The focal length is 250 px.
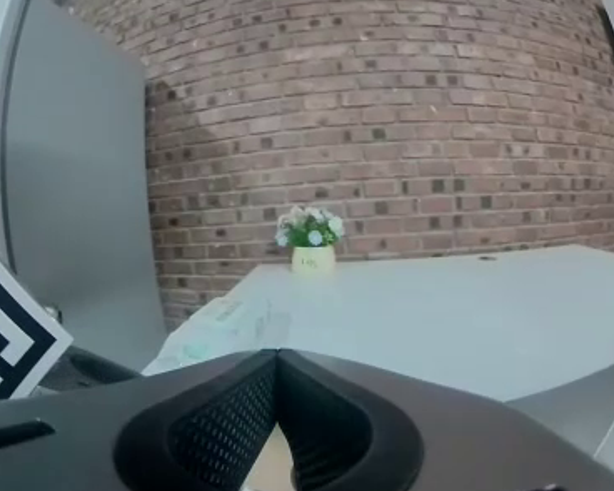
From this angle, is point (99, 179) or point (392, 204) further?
point (392, 204)

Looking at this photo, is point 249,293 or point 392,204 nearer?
point 249,293

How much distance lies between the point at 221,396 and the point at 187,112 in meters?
0.929

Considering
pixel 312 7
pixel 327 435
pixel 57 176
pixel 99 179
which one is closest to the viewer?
pixel 327 435

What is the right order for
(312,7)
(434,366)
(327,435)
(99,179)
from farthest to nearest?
(312,7), (99,179), (434,366), (327,435)

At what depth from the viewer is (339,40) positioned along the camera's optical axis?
2.209 feet

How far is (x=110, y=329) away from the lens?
1.897 feet

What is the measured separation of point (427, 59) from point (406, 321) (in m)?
0.814

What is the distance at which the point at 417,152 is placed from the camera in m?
0.736

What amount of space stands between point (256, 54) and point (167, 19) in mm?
436

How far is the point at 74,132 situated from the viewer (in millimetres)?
432

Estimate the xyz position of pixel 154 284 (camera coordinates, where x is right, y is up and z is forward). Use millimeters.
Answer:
(-531, -146, 793)

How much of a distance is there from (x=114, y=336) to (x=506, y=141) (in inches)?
54.27

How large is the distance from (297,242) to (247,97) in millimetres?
507

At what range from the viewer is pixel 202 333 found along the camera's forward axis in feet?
0.957

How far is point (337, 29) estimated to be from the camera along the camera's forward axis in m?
0.664

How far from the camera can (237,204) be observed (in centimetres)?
80.5

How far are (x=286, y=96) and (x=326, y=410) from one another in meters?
0.839

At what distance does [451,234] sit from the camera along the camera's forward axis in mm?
778

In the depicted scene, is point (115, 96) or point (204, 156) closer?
point (115, 96)

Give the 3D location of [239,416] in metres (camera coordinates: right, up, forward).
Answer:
(-0.023, -0.062, 0.081)

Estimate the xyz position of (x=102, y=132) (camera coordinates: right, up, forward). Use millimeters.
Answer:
(-561, 303, 526)

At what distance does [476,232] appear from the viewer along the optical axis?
0.771 meters
